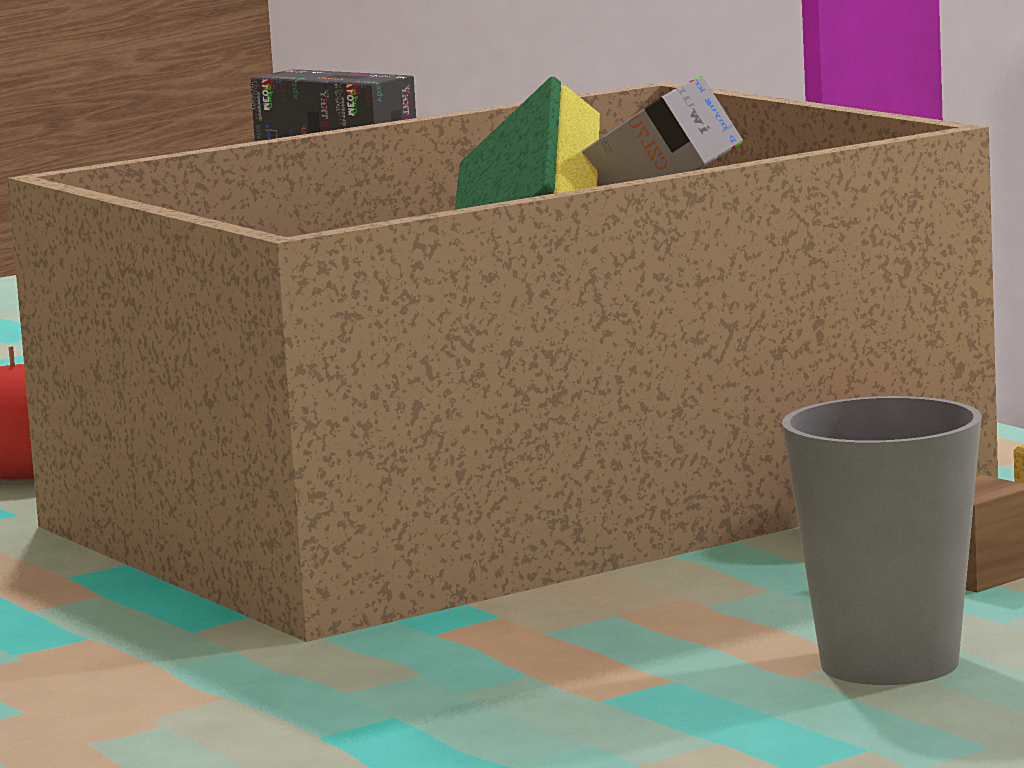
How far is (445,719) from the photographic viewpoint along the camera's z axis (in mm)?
1345

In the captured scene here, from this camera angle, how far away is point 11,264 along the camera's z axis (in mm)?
5519

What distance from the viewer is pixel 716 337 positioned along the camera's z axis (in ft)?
5.089

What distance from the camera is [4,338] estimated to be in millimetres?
2128

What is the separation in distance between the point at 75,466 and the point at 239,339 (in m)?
0.193

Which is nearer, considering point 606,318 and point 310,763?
point 310,763

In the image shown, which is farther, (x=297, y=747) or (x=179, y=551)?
(x=179, y=551)

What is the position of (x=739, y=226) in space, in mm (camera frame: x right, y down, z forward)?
(101, -70, 1549)

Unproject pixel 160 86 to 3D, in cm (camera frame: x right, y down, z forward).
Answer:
(-58.3, -49.3, 576.0)

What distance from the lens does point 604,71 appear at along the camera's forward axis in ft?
18.249

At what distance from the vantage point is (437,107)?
5783 millimetres

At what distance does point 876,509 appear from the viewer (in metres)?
1.332

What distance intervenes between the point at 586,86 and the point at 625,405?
4.090 m

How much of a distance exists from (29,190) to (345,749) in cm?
41.1

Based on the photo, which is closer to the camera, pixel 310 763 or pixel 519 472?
pixel 310 763

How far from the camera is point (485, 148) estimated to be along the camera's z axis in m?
1.668

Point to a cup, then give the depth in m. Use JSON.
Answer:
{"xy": [885, 531], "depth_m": 1.335}

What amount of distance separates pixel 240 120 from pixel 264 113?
13.112ft
